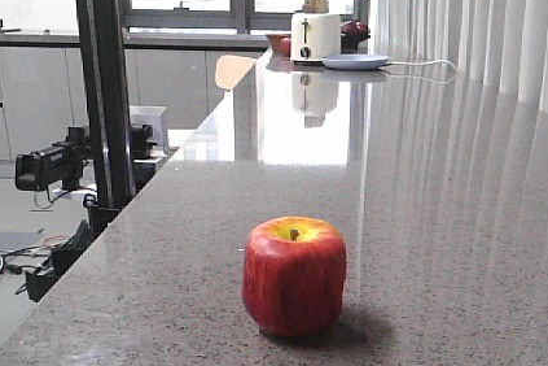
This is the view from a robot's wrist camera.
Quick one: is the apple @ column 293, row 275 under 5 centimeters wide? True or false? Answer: False
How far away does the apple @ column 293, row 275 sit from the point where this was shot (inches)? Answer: Estimated at 14.3 inches.
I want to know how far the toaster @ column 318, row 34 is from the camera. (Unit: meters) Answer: The depth is 2.229 meters.
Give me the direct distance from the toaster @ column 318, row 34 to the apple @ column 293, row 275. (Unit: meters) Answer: Straight line: 2.028 meters.
